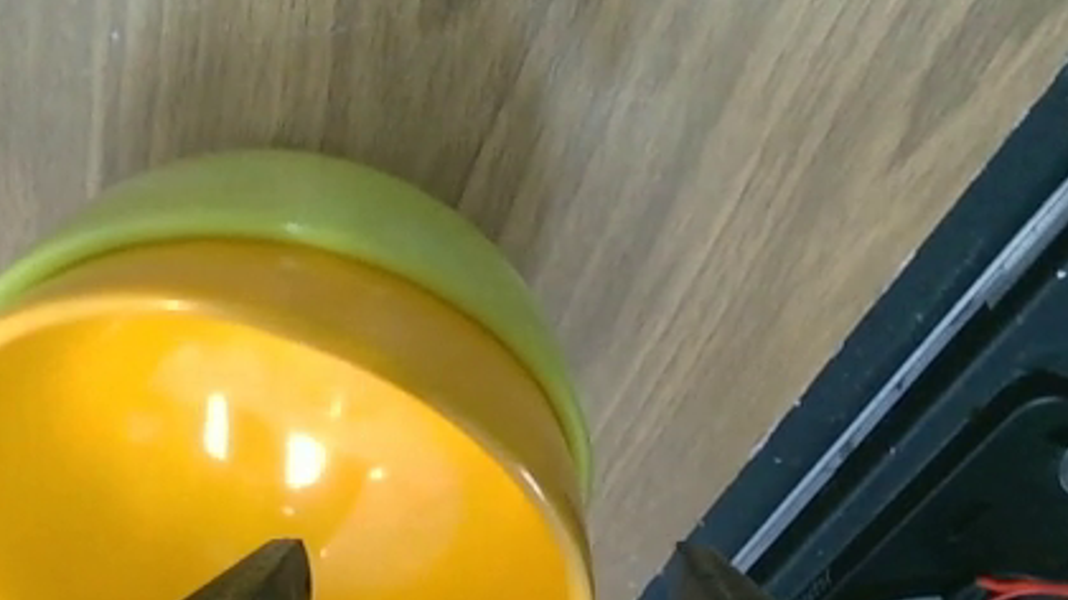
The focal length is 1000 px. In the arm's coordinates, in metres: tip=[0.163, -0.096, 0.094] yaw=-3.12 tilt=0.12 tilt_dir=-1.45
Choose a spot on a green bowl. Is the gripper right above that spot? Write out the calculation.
Green bowl: pixel (306, 199)
Where the gripper would land: (505, 246)
Gap right in the image ≈ -0.027 m
Gap up in the image ≈ 0.041 m
Image right, in the arm's axes = (cos(yaw), sin(yaw)) = (cos(-3.12), sin(-3.12)) = (-1.000, -0.022)
Image up, in the arm's axes = (-sin(yaw), cos(yaw)) = (0.022, -1.000)
Move = gap right · image right + gap up · image up = -0.027 · (-1.000, -0.022) + 0.041 · (0.022, -1.000) = (0.028, -0.040) m
Target = tip + move = (0.163, -0.096) + (0.028, -0.040) = (0.191, -0.136) m
Distance to move = √(0.028² + (-0.040)²) = 0.049 m
Lined up (within 0.02 m)? 0.049 ≥ 0.02, so no
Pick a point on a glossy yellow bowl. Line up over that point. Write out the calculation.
Glossy yellow bowl: pixel (171, 408)
Where the gripper would land: (505, 246)
Gap right in the image ≈ -0.066 m
Gap up in the image ≈ -0.017 m
Image right, in the arm's axes = (cos(yaw), sin(yaw)) = (cos(-3.12), sin(-3.12)) = (-1.000, -0.022)
Image up, in the arm's axes = (-sin(yaw), cos(yaw)) = (0.022, -1.000)
Move = gap right · image right + gap up · image up = -0.066 · (-1.000, -0.022) + (-0.017) · (0.022, -1.000) = (0.066, 0.018) m
Target = tip + move = (0.163, -0.096) + (0.066, 0.018) = (0.229, -0.078) m
Distance to move = √(0.066² + 0.018²) = 0.068 m
Lined up before the move (within 0.02 m)? 0.068 ≥ 0.02, so no
